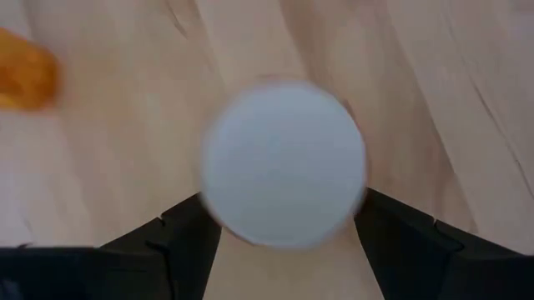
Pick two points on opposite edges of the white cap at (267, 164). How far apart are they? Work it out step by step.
True size ≈ 4.9 cm
Endpoints: (203, 164), (365, 164)
Size in the image = 365 - 203 = 162 px
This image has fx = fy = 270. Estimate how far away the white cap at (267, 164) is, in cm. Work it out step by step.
Depth = focal length * true size / size in the image = 270 * 4.9 / 162 = 8.2 cm
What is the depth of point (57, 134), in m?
0.152
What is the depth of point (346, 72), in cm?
14.5
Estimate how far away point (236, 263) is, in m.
0.144
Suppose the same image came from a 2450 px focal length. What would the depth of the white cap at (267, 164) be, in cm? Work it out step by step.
Depth = focal length * true size / size in the image = 2450 * 4.9 / 162 = 74.1 cm
